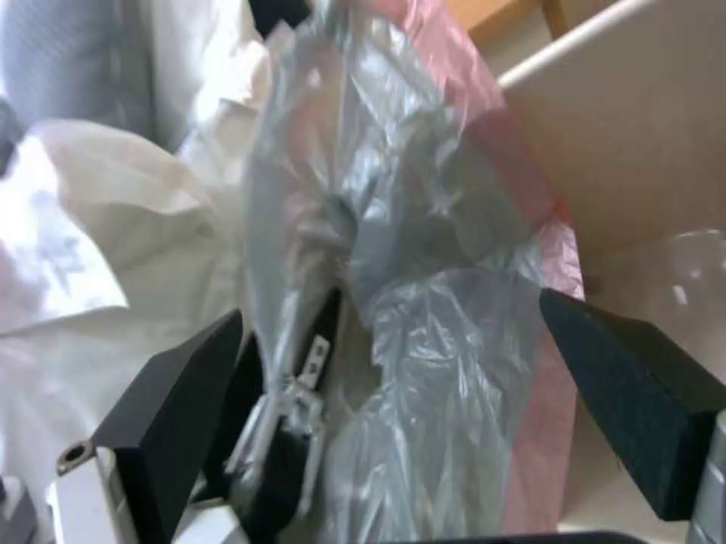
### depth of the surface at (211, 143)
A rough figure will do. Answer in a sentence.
The depth is 56 cm.

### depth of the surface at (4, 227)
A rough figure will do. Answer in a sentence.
The depth is 34 cm.

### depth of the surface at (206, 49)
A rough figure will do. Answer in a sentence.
The depth is 63 cm.

